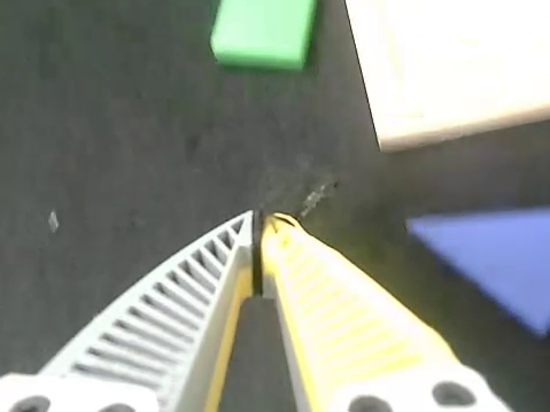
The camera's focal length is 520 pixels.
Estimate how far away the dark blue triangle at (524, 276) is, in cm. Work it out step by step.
True size ≈ 3.6 cm
Edges: (519, 209), (528, 327)
Size in the image = √((528 − 519)² + (327 − 209)²) = 118 px
Distance = focal length × true size ÷ size in the image = 520 × 3.6 ÷ 118 = 15.9 cm
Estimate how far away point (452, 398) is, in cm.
7.6
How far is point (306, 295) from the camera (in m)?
0.100
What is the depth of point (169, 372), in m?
0.081
